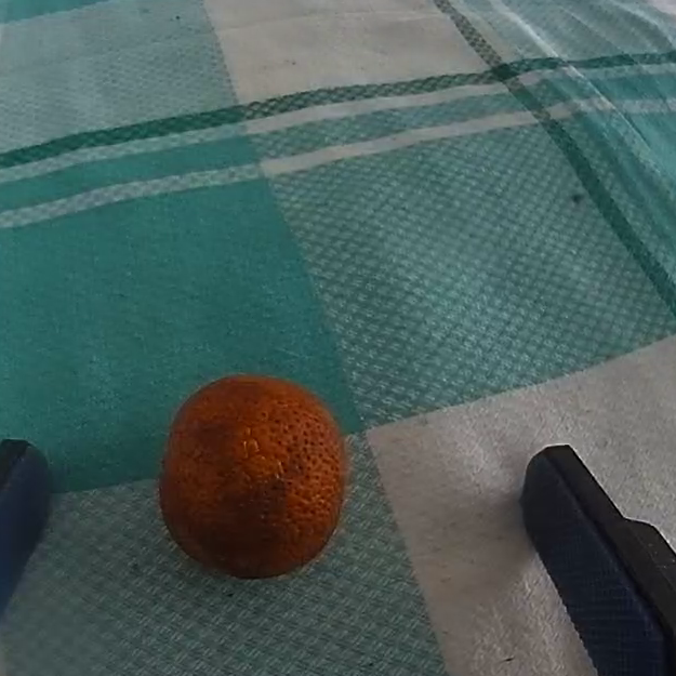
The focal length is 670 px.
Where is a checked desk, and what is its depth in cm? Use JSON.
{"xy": [395, 77], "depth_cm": 19.0}
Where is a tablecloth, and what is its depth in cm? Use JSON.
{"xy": [395, 163], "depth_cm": 16.5}
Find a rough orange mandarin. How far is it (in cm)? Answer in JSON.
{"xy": [254, 477], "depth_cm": 9.0}
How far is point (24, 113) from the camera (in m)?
0.183
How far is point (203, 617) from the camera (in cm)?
10.1
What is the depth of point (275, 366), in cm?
13.1
